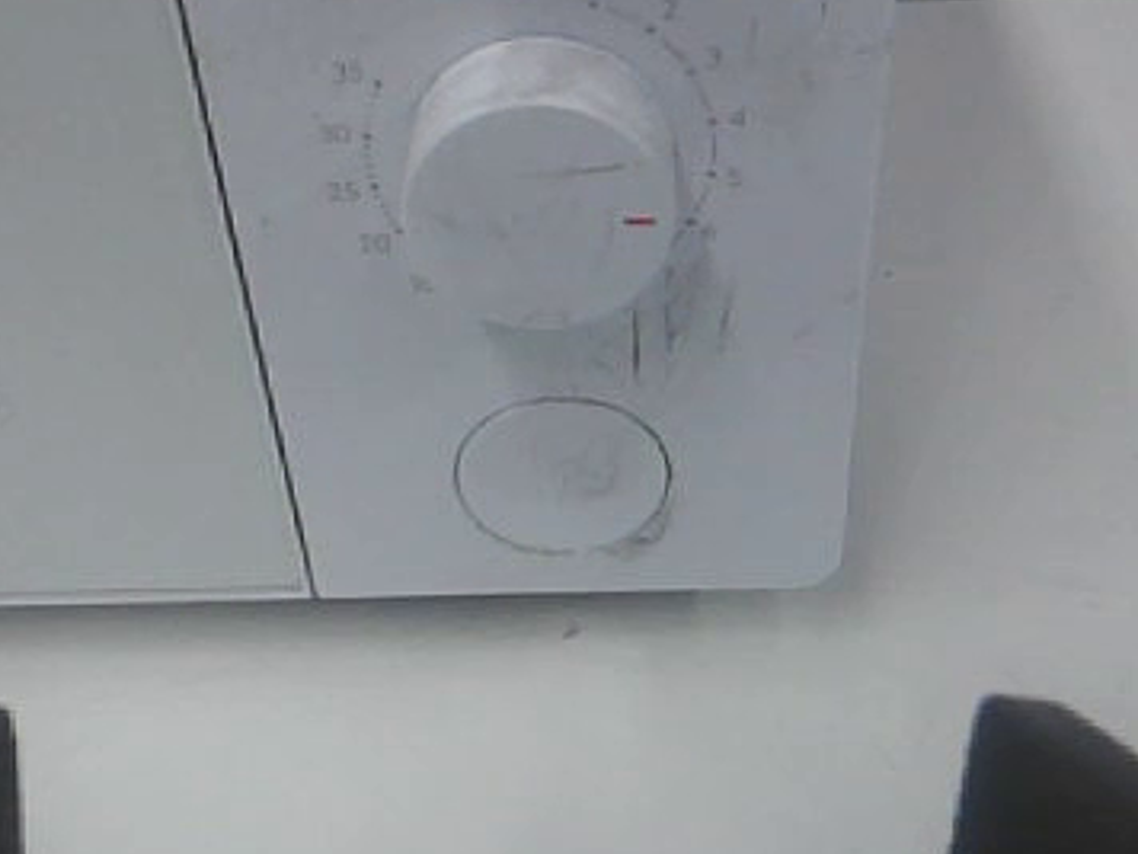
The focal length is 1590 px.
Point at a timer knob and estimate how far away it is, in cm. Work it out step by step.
Position in the image: (535, 177)
Edges: (541, 36), (541, 331)
Span in the image = 331 - 36 = 295 px
Physical span ≈ 4.0 cm
Depth = focal length · physical span / span in the image = 1590 · 4.0 / 295 = 21.6 cm
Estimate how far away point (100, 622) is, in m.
0.307
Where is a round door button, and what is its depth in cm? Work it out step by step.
Position in the image: (567, 474)
Edges: (455, 476), (669, 476)
Span in the image = 669 - 455 = 214 px
Physical span ≈ 3.5 cm
Depth = focal length · physical span / span in the image = 1590 · 3.5 / 214 = 26.0 cm
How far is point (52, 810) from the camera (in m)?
0.275
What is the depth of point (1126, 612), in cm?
29.1
